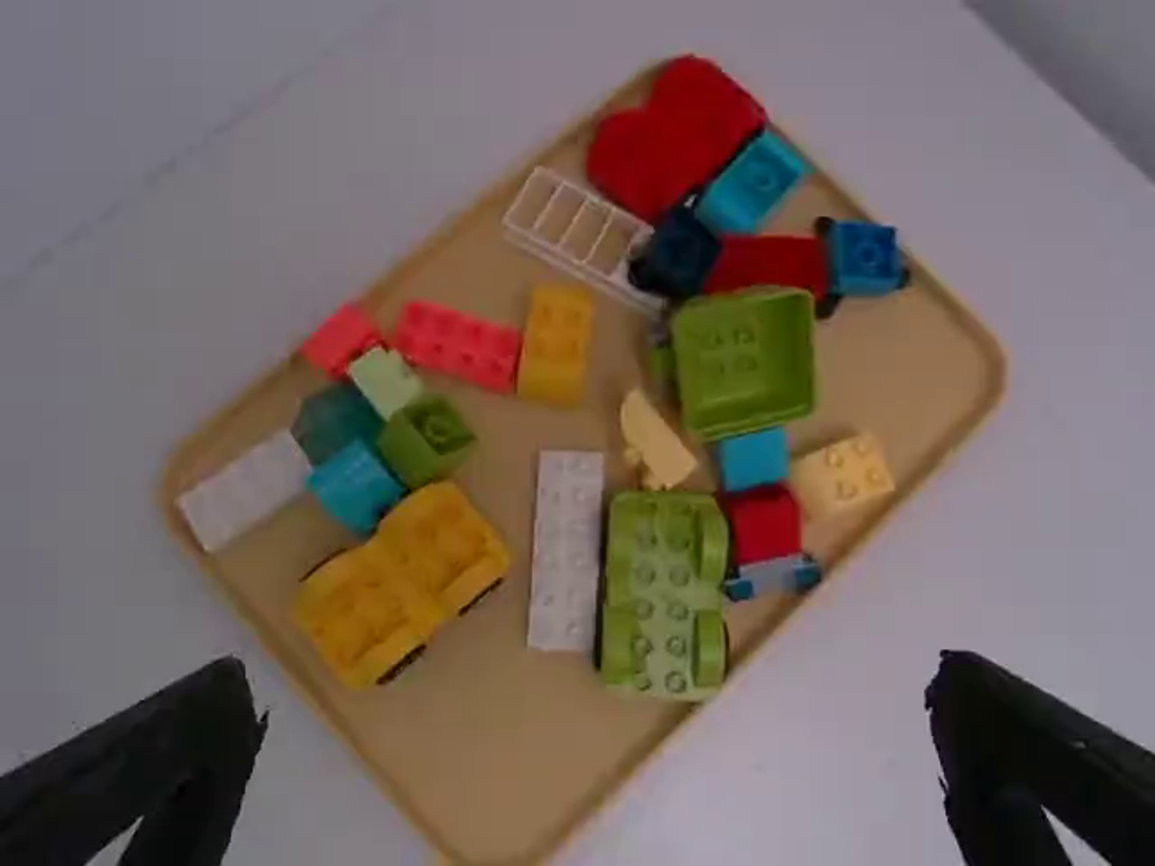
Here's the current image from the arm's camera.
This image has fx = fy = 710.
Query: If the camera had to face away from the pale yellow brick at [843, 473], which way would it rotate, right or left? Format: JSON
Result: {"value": "left"}
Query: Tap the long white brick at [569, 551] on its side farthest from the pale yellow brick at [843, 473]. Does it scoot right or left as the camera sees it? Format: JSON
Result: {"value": "right"}
